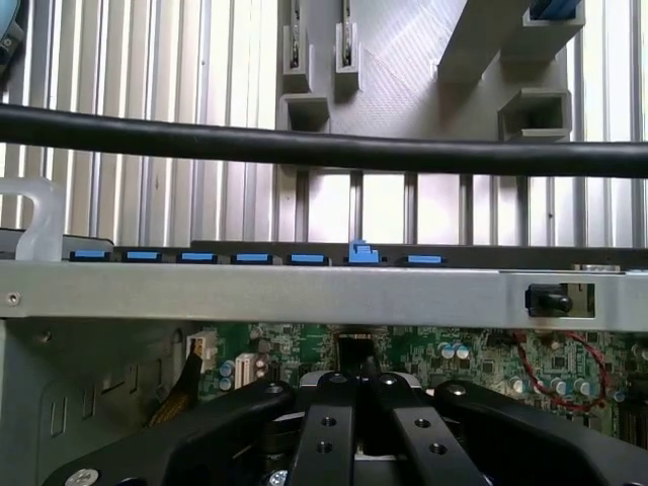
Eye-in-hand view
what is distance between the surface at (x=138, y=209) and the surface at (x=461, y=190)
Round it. 24 cm.
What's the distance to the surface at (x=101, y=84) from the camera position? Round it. 31 cm.
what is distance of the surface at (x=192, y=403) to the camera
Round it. 27 cm.
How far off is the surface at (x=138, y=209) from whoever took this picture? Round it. 30 cm.
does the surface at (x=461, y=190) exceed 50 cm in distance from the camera No.
